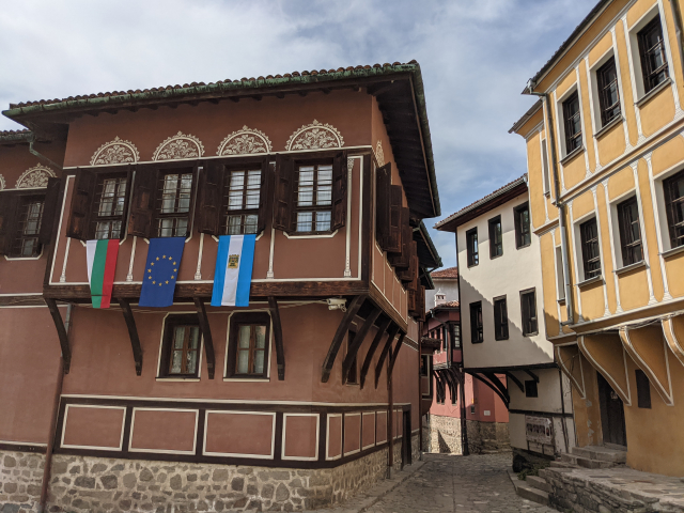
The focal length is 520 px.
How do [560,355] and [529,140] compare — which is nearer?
[560,355]

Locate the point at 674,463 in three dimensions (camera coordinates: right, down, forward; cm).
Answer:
(561, 348, 884)

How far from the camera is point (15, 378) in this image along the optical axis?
1134 centimetres

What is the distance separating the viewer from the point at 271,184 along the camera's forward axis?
10164 millimetres

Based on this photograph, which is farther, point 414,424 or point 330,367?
point 414,424

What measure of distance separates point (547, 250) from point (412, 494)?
7.01 m

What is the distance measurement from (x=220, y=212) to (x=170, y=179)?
160 cm

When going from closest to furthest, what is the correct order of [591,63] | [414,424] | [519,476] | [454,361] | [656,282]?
[656,282] → [591,63] → [519,476] → [414,424] → [454,361]

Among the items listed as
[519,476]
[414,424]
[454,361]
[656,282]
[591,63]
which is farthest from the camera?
[454,361]

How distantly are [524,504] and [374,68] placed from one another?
944 cm

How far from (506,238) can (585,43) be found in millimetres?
7484

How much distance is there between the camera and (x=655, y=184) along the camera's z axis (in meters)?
8.75

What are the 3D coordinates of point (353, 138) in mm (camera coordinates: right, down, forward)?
(218, -2297, 10203)

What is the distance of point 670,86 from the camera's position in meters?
8.52

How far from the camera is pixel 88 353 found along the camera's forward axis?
11.0 meters

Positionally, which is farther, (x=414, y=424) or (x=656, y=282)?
(x=414, y=424)

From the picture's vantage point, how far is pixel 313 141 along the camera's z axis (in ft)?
33.8

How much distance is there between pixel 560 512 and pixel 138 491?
26.3ft

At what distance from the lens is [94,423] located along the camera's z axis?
1056 cm

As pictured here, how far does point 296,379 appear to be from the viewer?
32.2 feet

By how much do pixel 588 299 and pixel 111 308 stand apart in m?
9.84

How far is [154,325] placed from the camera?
1083cm

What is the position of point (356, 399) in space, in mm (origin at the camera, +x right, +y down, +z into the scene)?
(316, 3125, 11492)
